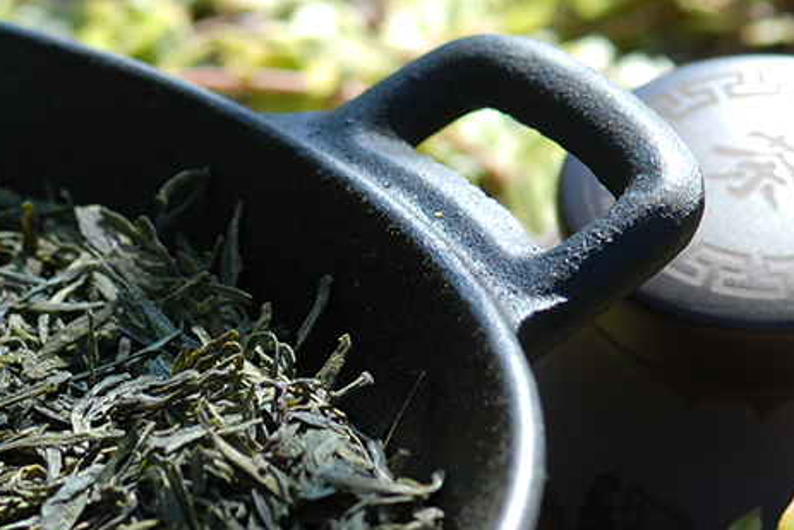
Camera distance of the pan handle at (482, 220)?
29.8 cm
